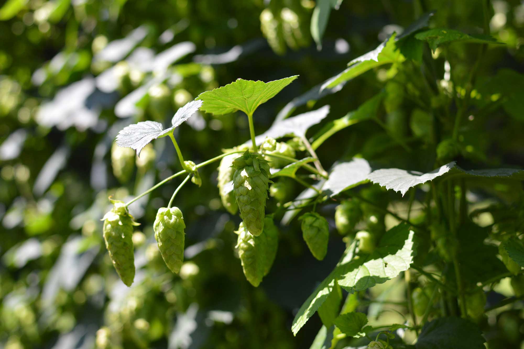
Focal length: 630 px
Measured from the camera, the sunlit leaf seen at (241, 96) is 12.3 inches away.
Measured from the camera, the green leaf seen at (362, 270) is 13.0 inches away.
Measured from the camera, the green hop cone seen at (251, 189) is 11.3 inches away.
